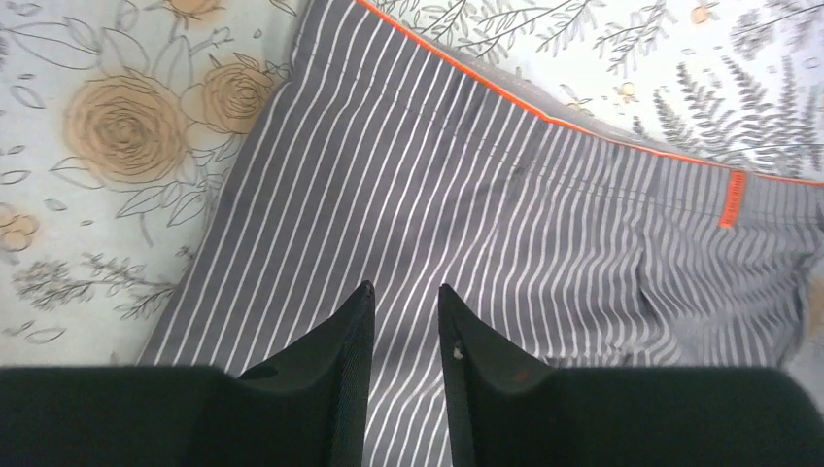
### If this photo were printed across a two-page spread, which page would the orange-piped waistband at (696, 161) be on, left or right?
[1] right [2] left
1

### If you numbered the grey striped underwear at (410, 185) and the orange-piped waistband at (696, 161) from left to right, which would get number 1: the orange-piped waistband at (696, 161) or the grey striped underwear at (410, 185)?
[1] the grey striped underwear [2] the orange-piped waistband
1

